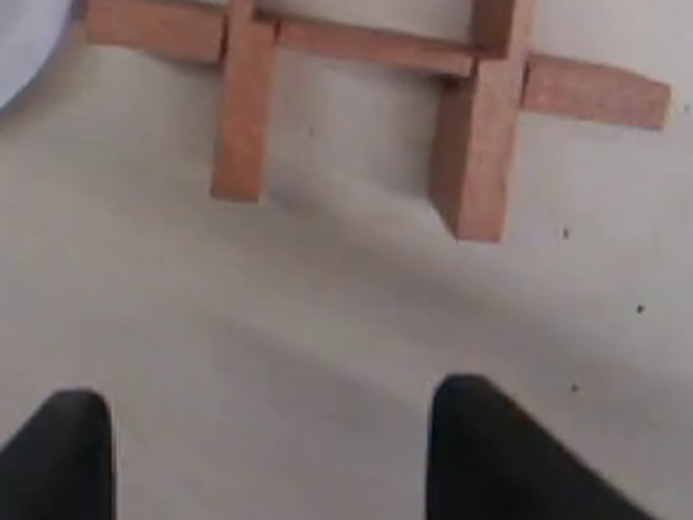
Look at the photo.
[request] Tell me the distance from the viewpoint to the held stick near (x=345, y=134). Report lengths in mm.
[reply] not in the image
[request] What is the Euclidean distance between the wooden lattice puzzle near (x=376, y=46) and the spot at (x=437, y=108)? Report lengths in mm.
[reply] 24
